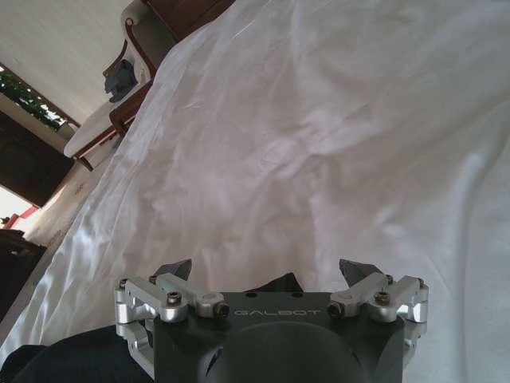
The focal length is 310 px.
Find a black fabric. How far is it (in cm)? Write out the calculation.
Location: (119, 81)
Edge pixels: (108, 92), (133, 67)
Span in pixels = √((133 − 108)² + (92 − 67)²) = 35 px
Real span ≈ 36.7 cm
Distance = focal length × real span ÷ span in pixels = 310 × 36.7 ÷ 35 = 325.1 cm
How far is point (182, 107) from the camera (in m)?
0.778
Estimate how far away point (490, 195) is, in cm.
21.4
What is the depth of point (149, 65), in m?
2.782
